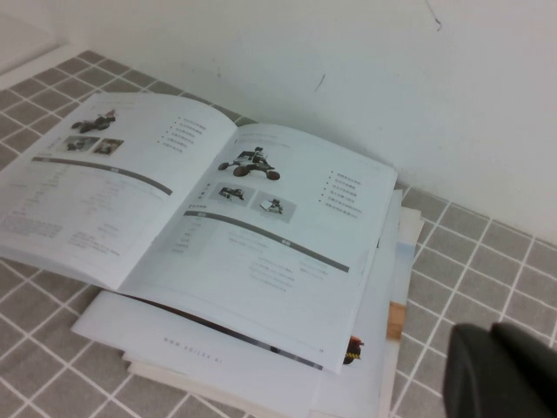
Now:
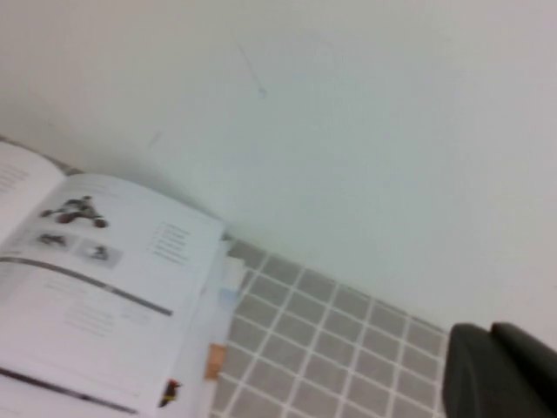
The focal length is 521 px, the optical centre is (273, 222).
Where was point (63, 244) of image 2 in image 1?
[242, 197]
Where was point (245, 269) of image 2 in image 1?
[423, 221]
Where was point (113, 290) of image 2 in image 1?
[290, 244]
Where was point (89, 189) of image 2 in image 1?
[260, 140]
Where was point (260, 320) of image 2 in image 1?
[443, 278]
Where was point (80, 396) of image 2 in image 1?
[269, 348]
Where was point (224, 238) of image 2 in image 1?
[397, 186]
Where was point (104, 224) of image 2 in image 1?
[277, 176]
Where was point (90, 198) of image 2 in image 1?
[261, 150]
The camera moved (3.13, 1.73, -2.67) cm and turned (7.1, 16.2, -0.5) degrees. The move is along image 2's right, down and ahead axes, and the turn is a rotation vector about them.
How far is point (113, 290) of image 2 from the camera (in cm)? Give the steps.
In image 1: (290, 244)
Lens distortion: small
Corrected for the turn = (290, 244) rotated by (-7.1, -16.2, 0.5) degrees = (138, 311)
Parallax in x = 138 − 113 = 25 px
Pixels from centre = 138 − 273 = -135 px
Depth = (focal length × move right − pixels from centre × move ahead) / parallax = (521 × 3.13 − (-135) × (-2.67)) / 25 = (1630.73 − 360.45) / 25 = 1270.28 / 25 = 50.8 cm
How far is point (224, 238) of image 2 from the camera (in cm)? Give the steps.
In image 1: (397, 186)
Lens distortion: small
Corrected for the turn = (397, 186) rotated by (-7.1, -16.2, 0.5) degrees = (247, 252)
Parallax in x = 247 − 224 = 23 px
Pixels from centre = 247 − 273 = -26 px
Depth = (focal length × move right − pixels from centre × move ahead) / parallax = (521 × 3.13 − (-26) × (-2.67)) / 23 = (1630.73 − 69.42) / 23 = 1561.31 / 23 = 67.9 cm
